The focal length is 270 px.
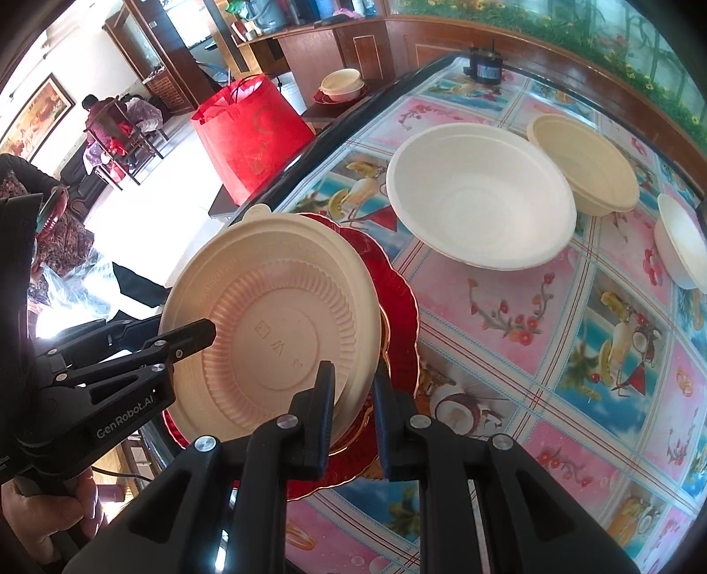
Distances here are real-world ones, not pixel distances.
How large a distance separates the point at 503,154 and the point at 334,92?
82.3cm

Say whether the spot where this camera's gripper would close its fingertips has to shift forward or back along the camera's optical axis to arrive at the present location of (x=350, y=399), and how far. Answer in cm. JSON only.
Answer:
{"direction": "back", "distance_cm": 2.3}

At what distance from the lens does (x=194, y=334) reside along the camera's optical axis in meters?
0.143

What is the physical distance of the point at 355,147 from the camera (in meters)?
0.284

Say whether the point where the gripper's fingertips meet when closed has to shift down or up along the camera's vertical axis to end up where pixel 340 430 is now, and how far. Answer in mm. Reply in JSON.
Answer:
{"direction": "down", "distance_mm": 19}

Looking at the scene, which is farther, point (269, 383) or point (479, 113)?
point (479, 113)

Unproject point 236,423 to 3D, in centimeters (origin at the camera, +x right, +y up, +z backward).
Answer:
(-7.2, -7.9, -14.8)

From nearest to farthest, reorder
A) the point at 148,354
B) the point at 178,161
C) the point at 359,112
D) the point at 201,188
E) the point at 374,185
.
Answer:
1. the point at 148,354
2. the point at 374,185
3. the point at 359,112
4. the point at 201,188
5. the point at 178,161

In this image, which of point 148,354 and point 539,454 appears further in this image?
point 539,454

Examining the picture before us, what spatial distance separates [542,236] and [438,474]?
0.188 metres

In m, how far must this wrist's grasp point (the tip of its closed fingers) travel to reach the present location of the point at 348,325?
0.030

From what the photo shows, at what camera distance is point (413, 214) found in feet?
0.600

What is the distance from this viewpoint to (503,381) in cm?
16.5

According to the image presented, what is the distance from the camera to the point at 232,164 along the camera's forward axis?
48.8 centimetres

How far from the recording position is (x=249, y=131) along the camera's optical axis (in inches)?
17.60

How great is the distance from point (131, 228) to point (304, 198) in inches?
91.99

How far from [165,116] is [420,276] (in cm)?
445.8

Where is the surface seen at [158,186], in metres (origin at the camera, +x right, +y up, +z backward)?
(-1.694, 0.996, -1.802)

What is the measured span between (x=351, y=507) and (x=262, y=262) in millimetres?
181

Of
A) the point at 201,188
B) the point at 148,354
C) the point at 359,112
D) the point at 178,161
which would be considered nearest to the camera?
the point at 148,354

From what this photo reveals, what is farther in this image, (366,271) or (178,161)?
(178,161)

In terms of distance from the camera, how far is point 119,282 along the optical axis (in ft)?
3.060

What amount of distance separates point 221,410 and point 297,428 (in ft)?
0.350

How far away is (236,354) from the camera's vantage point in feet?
0.555

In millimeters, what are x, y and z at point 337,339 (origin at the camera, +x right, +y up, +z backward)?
(-7, -23, -153)

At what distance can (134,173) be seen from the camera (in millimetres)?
2107

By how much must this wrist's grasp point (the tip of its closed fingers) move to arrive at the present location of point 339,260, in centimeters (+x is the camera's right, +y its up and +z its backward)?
(-0.7, 5.6, -0.4)
